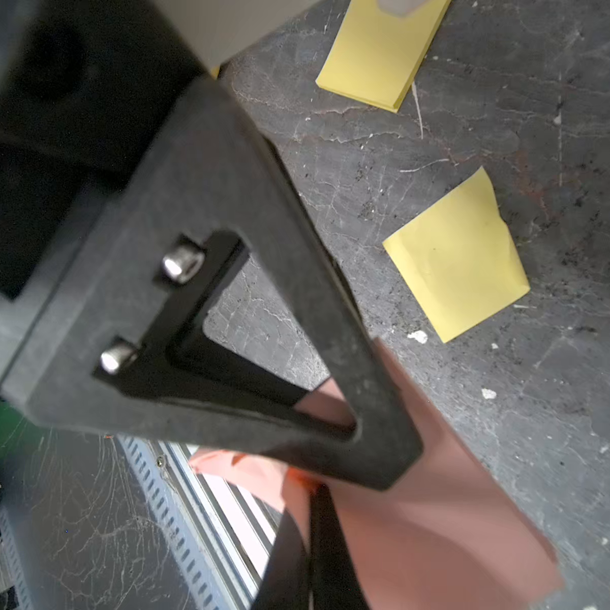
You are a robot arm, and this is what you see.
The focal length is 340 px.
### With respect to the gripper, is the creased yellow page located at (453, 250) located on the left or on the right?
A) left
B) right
B) right

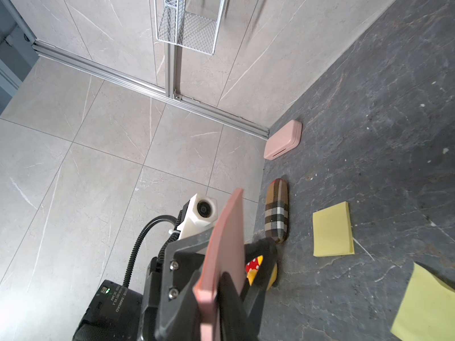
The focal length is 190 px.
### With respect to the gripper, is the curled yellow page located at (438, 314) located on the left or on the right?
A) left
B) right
B) right

